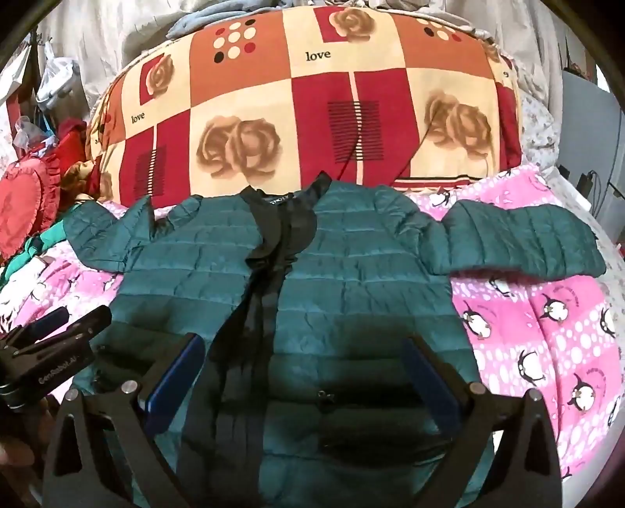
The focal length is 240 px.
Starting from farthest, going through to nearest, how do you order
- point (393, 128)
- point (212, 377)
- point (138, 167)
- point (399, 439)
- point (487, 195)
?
1. point (138, 167)
2. point (393, 128)
3. point (487, 195)
4. point (212, 377)
5. point (399, 439)

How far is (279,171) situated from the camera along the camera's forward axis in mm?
453

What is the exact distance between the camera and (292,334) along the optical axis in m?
0.213

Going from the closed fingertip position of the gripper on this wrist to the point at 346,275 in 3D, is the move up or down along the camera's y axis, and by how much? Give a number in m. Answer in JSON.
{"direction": "up", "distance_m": 0.027}

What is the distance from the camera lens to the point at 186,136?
46.1 centimetres

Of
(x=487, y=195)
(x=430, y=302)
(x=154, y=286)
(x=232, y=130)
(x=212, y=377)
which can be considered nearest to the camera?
(x=212, y=377)

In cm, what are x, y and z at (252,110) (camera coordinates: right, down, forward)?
(-10.4, -33.0, 42.1)

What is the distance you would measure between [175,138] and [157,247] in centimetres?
33.6

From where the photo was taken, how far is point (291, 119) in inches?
16.51

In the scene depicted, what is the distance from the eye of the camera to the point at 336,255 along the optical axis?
30.1cm

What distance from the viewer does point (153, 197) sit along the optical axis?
502mm

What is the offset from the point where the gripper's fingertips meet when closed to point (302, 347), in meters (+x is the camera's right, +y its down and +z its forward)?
(-0.001, 0.034, 0.073)

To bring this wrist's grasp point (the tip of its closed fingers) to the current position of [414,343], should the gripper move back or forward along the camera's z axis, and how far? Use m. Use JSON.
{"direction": "back", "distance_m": 0.035}

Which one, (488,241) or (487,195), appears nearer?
(488,241)

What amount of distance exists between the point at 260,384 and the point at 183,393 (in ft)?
0.364

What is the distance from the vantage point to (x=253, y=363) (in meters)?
0.193

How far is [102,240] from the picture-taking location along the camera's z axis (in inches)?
12.61

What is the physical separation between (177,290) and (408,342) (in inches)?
10.07

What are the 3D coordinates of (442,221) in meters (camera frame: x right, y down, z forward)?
(0.196, -0.064, 0.291)

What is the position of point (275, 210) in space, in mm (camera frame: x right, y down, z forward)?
(-42, -91, 374)

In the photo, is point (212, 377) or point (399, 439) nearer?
point (399, 439)

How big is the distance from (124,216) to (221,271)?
0.240m

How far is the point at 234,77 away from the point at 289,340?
53.9cm

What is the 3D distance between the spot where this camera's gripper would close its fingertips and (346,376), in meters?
0.081

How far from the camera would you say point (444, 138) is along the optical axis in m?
0.392

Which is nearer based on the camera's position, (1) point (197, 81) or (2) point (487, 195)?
(2) point (487, 195)

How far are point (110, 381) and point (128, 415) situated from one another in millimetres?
214
